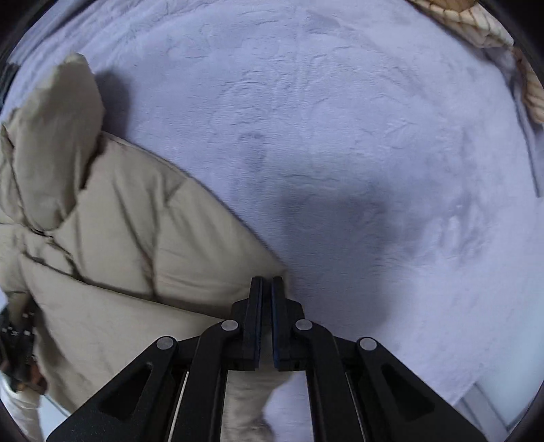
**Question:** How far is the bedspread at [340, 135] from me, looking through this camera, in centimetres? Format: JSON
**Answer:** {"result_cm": 10.7}

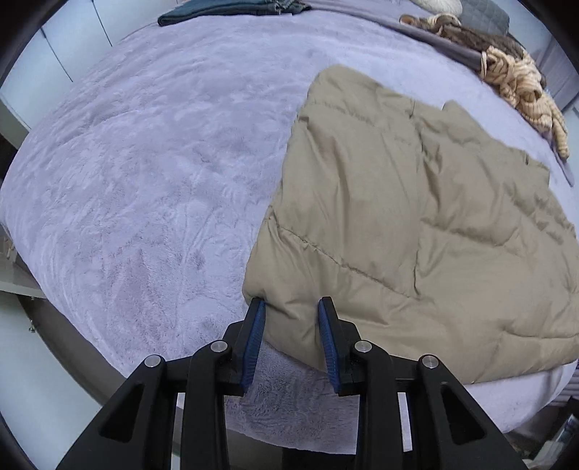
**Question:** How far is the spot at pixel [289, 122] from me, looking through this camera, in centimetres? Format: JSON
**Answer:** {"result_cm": 22.7}

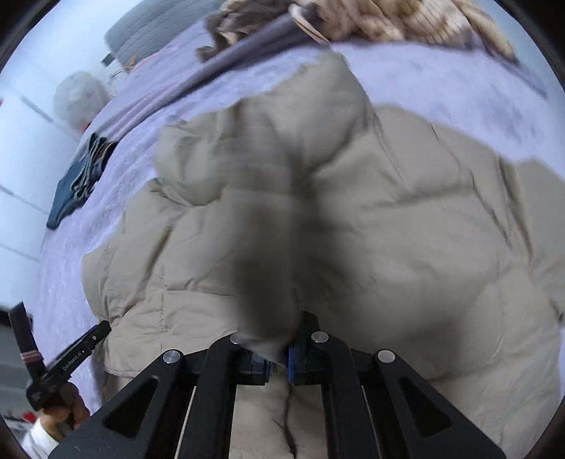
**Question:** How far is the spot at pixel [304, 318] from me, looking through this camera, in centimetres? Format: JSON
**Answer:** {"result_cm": 9.6}

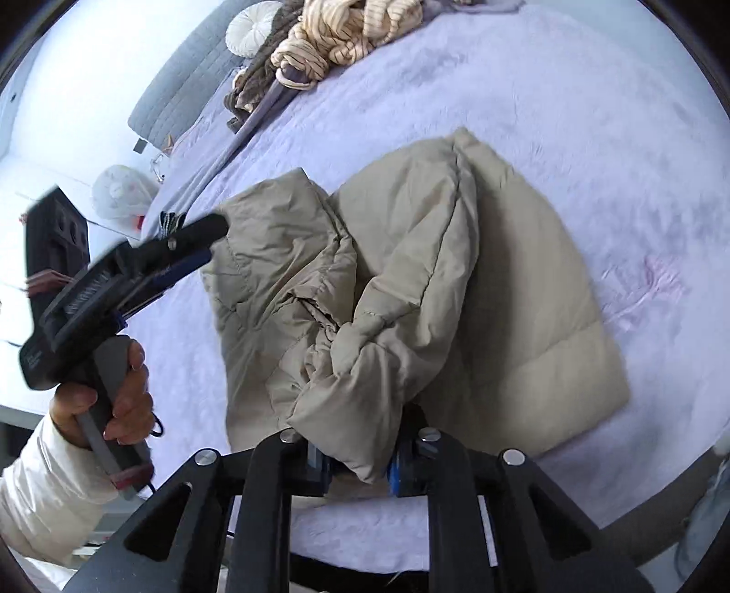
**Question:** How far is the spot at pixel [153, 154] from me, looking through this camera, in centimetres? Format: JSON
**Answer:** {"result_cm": 132.0}

